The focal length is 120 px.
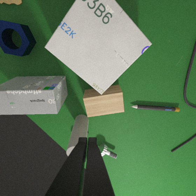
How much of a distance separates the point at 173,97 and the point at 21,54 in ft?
0.807

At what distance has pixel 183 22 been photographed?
0.552 ft

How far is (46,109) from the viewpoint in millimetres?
155

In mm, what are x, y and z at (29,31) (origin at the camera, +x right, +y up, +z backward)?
(-93, 91, -170)

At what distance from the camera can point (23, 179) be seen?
171.1 centimetres

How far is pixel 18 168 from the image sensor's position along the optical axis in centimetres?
160.8

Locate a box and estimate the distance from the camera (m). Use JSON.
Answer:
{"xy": [32, 95], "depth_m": 0.147}

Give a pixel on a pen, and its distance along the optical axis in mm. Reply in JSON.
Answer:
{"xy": [156, 107], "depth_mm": 217}

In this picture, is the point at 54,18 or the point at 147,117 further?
the point at 147,117

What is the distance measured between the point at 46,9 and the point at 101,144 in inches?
9.68

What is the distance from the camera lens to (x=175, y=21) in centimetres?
16.8

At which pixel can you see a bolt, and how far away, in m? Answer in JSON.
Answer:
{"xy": [105, 151], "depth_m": 0.243}

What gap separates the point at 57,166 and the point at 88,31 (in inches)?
71.53

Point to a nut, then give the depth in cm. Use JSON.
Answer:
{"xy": [8, 42], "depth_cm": 17.0}

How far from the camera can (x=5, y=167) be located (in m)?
1.599

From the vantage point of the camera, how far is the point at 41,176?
168.0 cm

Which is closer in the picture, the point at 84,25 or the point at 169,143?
the point at 84,25

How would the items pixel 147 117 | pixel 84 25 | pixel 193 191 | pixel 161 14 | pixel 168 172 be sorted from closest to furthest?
pixel 84 25
pixel 161 14
pixel 147 117
pixel 168 172
pixel 193 191

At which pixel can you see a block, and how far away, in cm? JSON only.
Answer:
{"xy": [103, 101], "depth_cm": 18.2}

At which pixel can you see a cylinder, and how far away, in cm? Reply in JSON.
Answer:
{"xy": [77, 131], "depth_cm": 18.8}

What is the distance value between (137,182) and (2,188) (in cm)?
235.0

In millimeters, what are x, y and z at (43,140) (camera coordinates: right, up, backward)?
(-614, -480, -1407)

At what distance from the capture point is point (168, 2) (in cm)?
15.9
